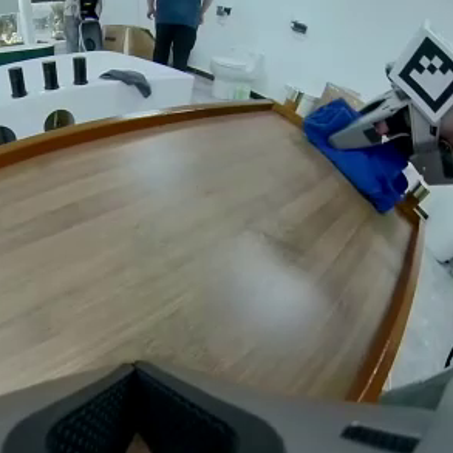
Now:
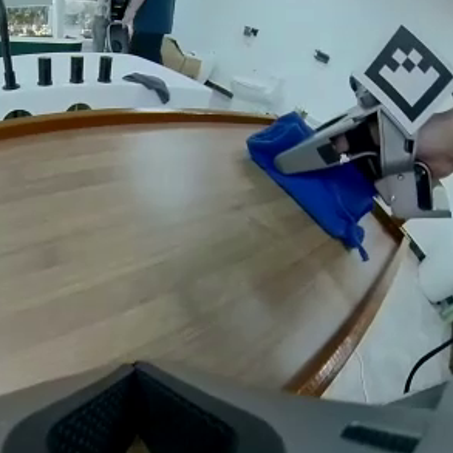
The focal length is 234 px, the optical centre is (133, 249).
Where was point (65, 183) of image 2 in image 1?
[50, 223]
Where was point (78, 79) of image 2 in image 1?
[53, 85]
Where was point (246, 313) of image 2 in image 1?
[278, 353]
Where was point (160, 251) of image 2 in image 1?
[173, 295]
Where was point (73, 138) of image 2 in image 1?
[53, 162]
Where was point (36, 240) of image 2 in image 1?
[26, 305]
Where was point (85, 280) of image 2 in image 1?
[92, 349]
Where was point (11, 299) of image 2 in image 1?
[11, 384]
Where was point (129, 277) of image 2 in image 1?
[141, 337]
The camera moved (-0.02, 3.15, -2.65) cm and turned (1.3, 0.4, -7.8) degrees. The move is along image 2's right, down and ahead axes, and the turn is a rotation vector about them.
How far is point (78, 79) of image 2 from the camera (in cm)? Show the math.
Same point in image 1: (53, 85)
Lens distortion: too large to triangulate
Depth by eye ≈ 65.5 cm
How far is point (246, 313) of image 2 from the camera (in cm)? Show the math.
Same point in image 1: (278, 353)
Lens distortion: too large to triangulate
Depth by eye ≈ 14.2 cm
